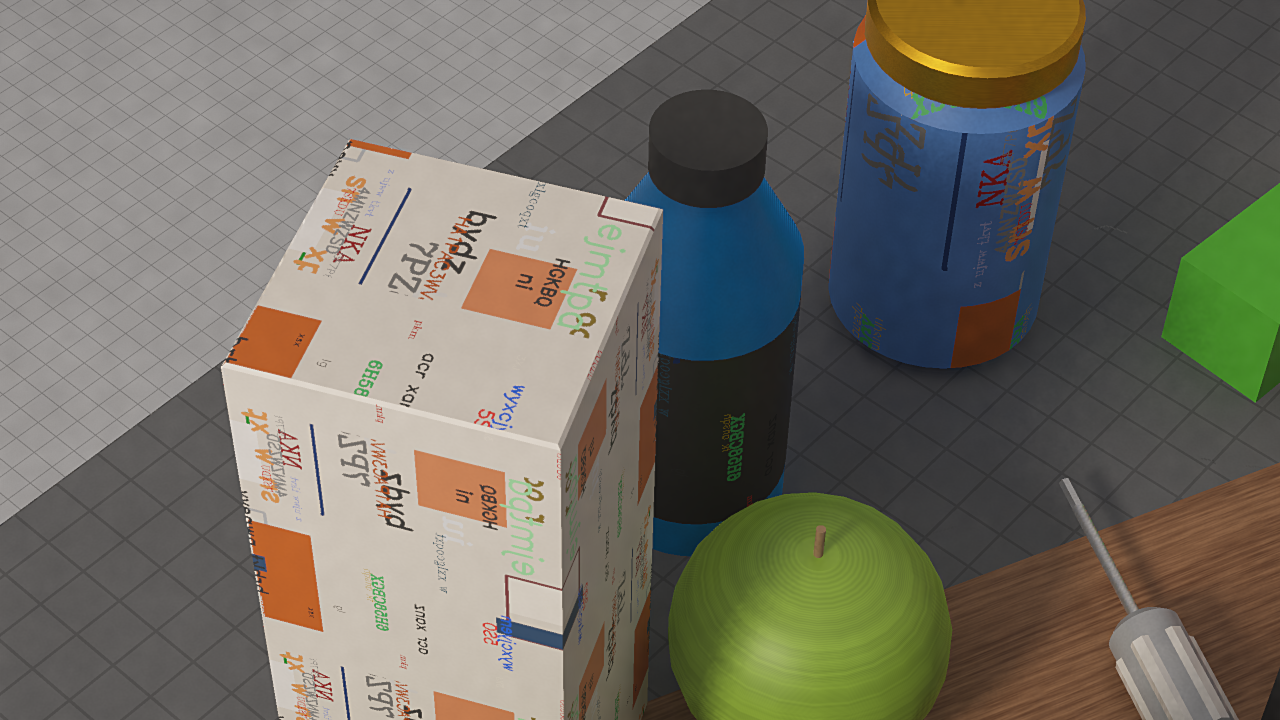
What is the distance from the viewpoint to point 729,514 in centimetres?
69.8

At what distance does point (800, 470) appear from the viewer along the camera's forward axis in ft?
2.401

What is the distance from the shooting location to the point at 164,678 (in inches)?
26.73

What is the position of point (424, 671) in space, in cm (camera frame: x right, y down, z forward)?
(-4.9, 7.1, 56.1)

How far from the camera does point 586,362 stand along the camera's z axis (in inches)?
19.78

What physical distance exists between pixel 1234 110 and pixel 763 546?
0.303m

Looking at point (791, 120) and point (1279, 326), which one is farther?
point (791, 120)

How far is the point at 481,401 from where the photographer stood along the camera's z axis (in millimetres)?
495

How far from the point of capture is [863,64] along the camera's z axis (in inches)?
27.39

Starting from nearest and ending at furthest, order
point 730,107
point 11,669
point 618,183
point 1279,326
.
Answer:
point 730,107, point 11,669, point 1279,326, point 618,183

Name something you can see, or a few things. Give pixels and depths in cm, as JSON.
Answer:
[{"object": "jar", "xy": [953, 173], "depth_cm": 69.1}, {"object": "bottle", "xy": [719, 315], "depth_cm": 63.6}]

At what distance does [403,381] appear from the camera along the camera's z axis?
49.8cm

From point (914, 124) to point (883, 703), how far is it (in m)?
0.165

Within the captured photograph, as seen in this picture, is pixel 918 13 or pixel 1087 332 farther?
pixel 1087 332

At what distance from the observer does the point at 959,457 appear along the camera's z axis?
736 millimetres

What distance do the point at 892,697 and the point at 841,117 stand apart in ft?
0.892

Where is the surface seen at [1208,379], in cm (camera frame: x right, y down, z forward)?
(17.4, 0.6, 75.9)

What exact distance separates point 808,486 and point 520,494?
0.238 meters
